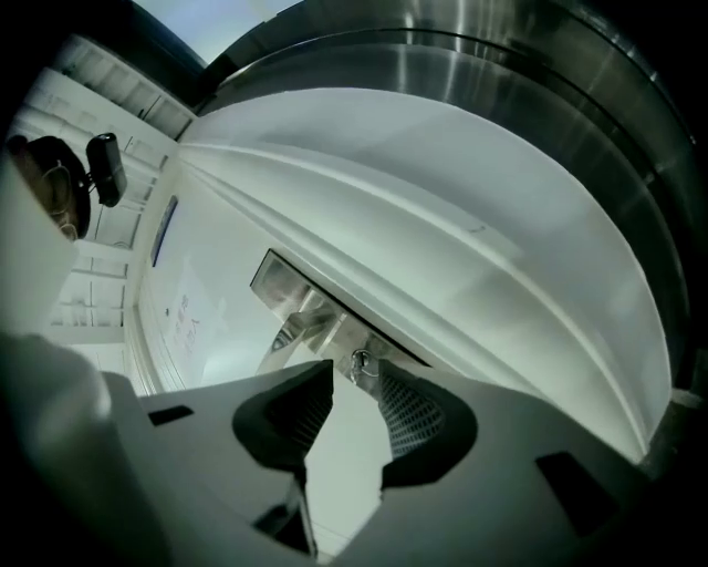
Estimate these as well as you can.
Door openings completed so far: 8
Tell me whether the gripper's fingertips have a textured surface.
Yes, they do.
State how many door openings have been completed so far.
8 door openings
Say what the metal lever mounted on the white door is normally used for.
Opening the door
How far is the key @ column 361, row 361 from where the picture was taken (centimetres)? Leave out the unit.
17.3
Work out how far the spot at column 410, row 209 is from the camera's viewpoint. Give it in centimetres. Leave out the unit.
13.1
ok so the spot at column 433, row 279 and the spot at column 283, row 184, which one is further away from the camera in this shot
spot at column 283, row 184
Distance, the key @ column 361, row 361 to the spot at column 283, row 184 (centimetres)? Leave out the unit.
22.9
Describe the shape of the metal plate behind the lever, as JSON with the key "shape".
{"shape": "rectangle"}
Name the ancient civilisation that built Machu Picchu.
Machu Picchu was built by the Inca civilisation.
